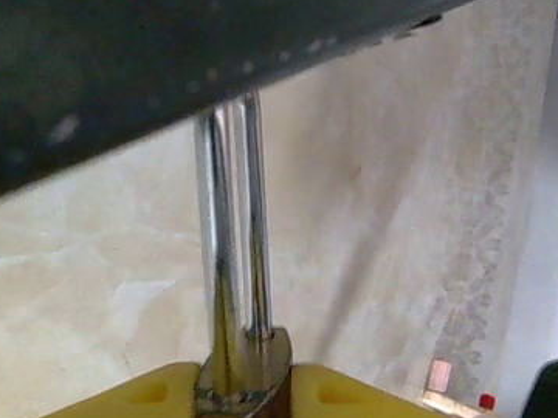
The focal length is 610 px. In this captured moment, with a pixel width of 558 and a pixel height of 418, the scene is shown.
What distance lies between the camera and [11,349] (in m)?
0.12

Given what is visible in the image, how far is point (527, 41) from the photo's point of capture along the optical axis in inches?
19.50

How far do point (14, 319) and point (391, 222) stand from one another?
0.20 m

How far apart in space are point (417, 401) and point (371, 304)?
0.11 metres

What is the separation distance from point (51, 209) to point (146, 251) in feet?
0.10

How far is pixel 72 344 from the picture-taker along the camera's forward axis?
0.442 ft

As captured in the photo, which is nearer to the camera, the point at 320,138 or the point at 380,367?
the point at 320,138

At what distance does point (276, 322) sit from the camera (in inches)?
8.29

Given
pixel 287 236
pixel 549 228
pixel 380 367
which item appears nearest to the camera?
pixel 287 236

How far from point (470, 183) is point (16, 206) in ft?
1.09

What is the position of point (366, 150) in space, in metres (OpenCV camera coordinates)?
(0.036, -0.024, 0.256)

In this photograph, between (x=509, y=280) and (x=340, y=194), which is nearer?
(x=340, y=194)

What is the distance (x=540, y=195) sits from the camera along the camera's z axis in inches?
25.55

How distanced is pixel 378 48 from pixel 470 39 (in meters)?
0.13

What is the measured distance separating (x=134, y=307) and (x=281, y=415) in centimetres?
7.5

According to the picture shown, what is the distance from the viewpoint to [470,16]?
358 millimetres

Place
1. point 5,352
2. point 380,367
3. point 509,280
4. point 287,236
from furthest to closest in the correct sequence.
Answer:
point 509,280, point 380,367, point 287,236, point 5,352

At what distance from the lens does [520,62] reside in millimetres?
483

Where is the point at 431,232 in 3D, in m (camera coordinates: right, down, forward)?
(0.084, 0.013, 0.345)

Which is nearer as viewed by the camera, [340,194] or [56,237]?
[56,237]

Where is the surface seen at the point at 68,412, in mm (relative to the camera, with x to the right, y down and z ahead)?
(-26, 25, 75)

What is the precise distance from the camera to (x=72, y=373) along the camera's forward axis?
13.6 centimetres

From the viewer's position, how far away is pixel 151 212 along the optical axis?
0.15 meters
